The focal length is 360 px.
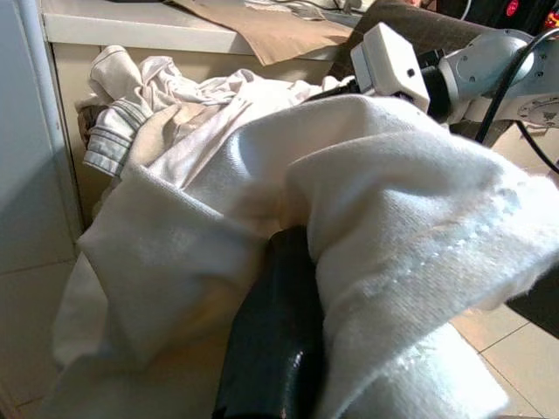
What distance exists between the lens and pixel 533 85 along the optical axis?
26.0cm

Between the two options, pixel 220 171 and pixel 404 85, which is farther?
pixel 404 85

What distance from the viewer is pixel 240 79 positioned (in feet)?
1.867

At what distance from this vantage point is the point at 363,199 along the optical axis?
66 mm

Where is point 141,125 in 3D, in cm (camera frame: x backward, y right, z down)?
(-35.2, -13.8, -8.5)

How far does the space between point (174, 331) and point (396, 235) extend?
0.191 feet

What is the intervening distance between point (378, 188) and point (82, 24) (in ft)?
1.891

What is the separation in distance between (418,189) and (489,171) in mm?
13

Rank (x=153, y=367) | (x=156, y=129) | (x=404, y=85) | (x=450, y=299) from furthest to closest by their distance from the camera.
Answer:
(x=156, y=129) → (x=404, y=85) → (x=153, y=367) → (x=450, y=299)

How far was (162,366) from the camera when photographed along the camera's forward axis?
0.086m

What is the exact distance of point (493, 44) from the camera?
0.261 meters

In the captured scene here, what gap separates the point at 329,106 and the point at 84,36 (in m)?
0.548

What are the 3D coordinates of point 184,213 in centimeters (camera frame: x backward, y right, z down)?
(-8.4, -2.3, 0.1)

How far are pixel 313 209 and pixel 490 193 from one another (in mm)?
32

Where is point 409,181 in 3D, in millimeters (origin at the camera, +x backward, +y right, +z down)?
(-64, 23, -5)

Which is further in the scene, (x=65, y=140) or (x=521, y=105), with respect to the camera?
(x=65, y=140)

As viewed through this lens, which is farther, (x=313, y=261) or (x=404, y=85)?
(x=404, y=85)

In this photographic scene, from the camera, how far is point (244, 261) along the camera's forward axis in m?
0.084

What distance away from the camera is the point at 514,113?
284 mm

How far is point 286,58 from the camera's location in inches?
24.89

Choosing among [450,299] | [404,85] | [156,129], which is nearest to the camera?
[450,299]

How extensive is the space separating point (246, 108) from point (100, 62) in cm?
19.1

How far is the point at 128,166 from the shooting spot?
1.054ft
